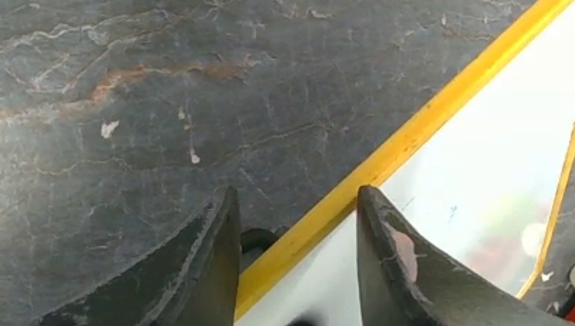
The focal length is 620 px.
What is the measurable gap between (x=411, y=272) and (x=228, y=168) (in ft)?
0.849

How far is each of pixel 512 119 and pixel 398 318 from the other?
12.6 cm

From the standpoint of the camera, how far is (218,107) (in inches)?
13.37

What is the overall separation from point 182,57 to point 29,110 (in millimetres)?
81

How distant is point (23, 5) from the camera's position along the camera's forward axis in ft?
0.982

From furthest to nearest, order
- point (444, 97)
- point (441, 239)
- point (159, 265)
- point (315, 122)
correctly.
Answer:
point (315, 122), point (441, 239), point (444, 97), point (159, 265)

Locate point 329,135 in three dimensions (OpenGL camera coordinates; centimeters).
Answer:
(2.5, 1.7, -36.5)

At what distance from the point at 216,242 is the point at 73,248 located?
237 mm

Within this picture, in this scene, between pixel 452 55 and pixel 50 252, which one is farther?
pixel 452 55

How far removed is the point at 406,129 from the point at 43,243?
0.745 feet

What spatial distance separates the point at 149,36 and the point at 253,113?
0.231 feet

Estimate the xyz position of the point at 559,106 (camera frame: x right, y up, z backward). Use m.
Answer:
(0.095, 0.020, -0.212)

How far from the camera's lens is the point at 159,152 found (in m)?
0.331

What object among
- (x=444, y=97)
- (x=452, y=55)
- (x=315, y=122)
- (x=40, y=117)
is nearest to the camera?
(x=444, y=97)

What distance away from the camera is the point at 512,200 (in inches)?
9.58

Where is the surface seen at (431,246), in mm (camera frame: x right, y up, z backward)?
(24, -14, -103)

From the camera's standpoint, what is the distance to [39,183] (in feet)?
1.026

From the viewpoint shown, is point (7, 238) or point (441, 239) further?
point (7, 238)

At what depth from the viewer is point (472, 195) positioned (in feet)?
0.678

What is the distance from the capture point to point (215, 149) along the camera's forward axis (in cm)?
34.2

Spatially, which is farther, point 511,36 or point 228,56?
point 228,56

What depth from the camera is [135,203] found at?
0.330 m

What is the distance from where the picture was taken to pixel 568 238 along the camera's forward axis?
0.440 meters
